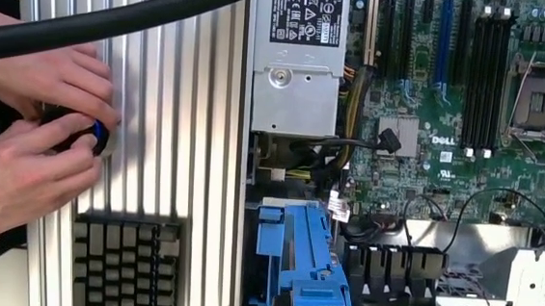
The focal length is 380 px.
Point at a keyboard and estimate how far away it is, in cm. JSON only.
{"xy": [124, 293], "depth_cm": 44.2}
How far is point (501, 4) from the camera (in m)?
0.41
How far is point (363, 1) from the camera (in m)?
0.40
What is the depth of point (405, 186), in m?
0.44
